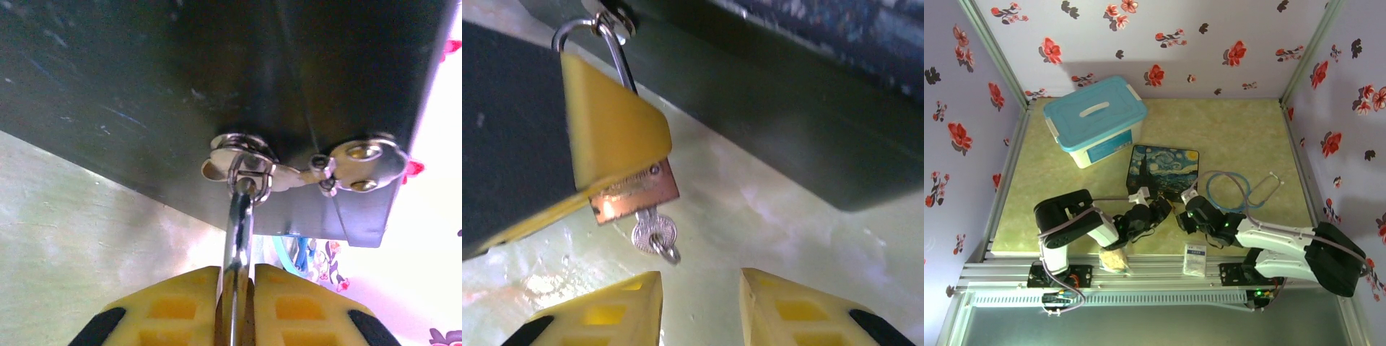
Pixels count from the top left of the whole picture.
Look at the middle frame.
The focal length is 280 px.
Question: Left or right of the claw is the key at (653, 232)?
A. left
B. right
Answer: A

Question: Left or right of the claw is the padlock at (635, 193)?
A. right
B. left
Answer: B

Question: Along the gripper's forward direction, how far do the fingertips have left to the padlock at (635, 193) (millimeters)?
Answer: 13 mm

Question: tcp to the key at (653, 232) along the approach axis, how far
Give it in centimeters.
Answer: 1.3 cm

